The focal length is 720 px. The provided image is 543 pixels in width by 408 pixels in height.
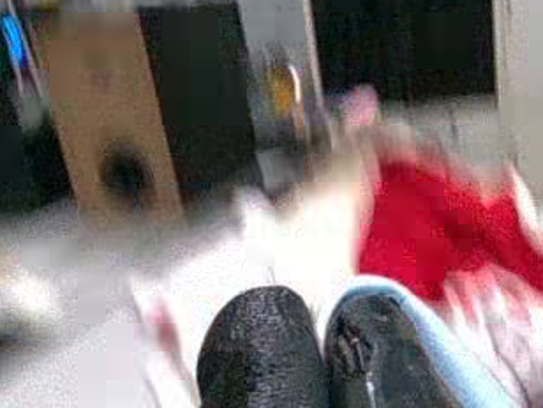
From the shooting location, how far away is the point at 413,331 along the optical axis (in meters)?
0.084

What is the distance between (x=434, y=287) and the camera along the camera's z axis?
52.2 cm

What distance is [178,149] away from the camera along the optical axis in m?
1.116

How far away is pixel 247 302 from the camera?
0.092 metres

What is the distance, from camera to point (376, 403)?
68 mm

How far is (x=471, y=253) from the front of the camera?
0.558 metres

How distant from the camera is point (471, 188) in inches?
23.88

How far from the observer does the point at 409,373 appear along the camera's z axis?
73mm
